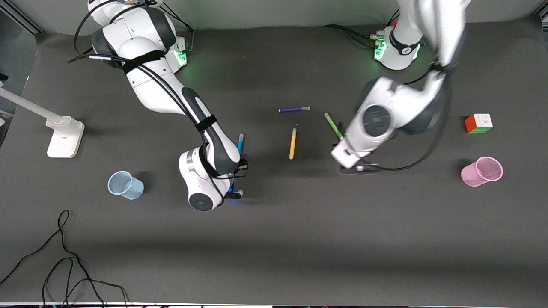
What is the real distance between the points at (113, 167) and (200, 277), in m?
0.56
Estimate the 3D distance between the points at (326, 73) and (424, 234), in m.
0.75
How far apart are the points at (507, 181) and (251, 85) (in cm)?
105.6
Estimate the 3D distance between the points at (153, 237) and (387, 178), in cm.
89.1
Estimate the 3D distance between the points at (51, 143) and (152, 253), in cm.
64.3
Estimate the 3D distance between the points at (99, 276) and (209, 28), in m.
1.14
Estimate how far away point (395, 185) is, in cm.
104.5
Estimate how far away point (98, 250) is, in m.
1.01
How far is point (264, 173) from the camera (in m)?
1.09
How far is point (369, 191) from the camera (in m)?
1.04
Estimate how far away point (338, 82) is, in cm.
121.7
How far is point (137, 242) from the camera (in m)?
1.01
